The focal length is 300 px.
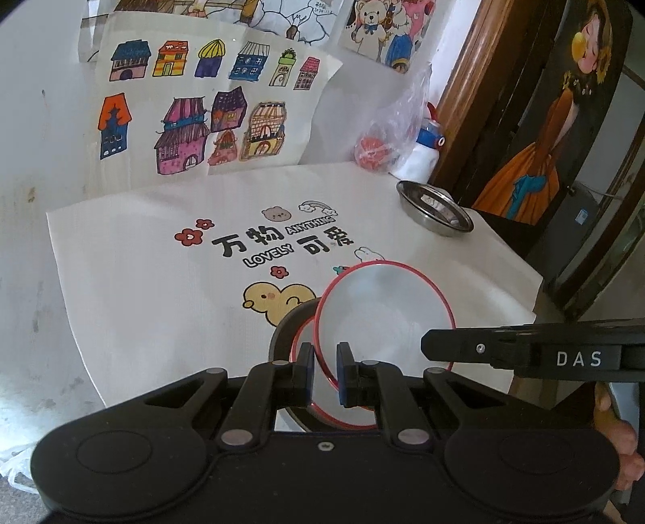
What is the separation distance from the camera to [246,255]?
309mm

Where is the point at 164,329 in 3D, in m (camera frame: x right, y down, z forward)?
(-0.127, 0.040, 0.214)

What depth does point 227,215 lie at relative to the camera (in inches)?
13.74

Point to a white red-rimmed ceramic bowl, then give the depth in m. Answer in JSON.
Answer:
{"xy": [387, 319], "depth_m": 0.182}

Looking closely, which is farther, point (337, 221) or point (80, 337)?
point (337, 221)

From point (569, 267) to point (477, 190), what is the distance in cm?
180.4

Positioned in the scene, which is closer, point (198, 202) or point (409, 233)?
point (198, 202)

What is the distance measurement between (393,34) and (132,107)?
19.67 inches

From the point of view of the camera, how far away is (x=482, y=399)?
2.98 inches

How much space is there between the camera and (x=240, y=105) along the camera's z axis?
369 millimetres

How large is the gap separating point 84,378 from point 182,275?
5.22 inches

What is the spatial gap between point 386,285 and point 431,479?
0.14 meters

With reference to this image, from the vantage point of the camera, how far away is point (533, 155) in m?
0.87

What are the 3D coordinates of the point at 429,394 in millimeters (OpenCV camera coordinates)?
(33, 36, 85)

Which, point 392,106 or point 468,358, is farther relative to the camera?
point 392,106

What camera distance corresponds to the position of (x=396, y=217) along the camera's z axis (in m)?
0.49

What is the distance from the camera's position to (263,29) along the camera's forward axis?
29.5cm

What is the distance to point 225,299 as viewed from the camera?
0.26 m
